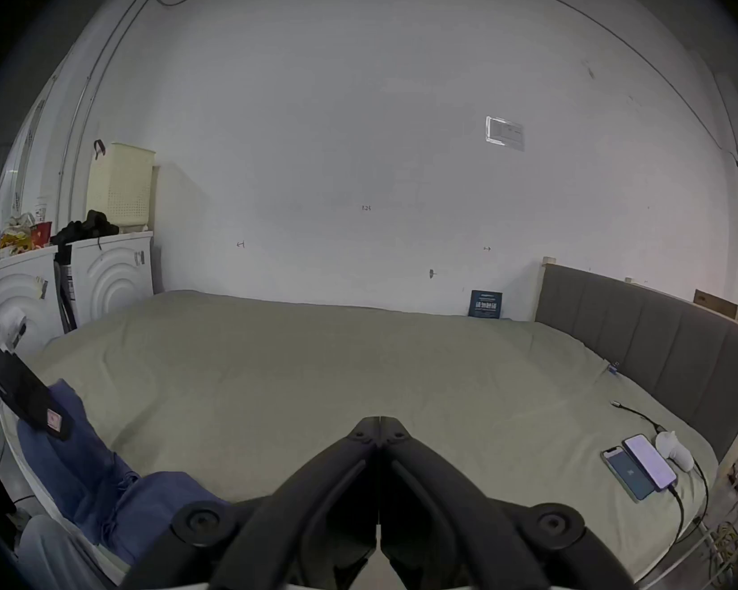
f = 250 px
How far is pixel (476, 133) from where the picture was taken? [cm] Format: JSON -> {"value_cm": 103.8}
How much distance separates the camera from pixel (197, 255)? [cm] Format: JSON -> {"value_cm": 123.3}
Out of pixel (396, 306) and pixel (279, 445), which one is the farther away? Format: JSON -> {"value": "pixel (396, 306)"}
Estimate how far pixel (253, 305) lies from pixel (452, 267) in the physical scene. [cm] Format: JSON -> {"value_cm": 95.1}
